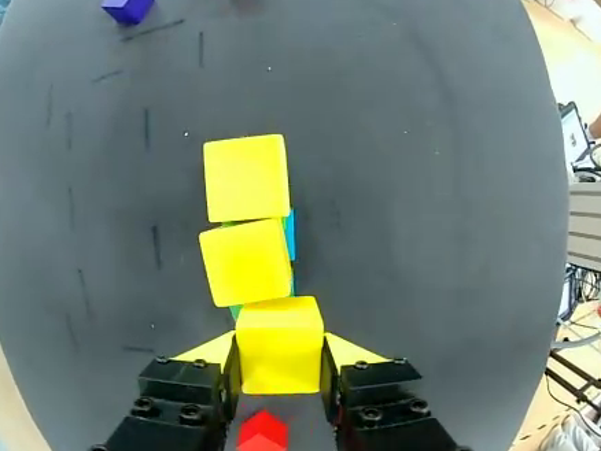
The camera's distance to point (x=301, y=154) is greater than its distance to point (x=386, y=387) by 122mm.
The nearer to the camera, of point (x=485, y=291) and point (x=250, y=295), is point (x=250, y=295).
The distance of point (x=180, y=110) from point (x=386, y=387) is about 205mm.
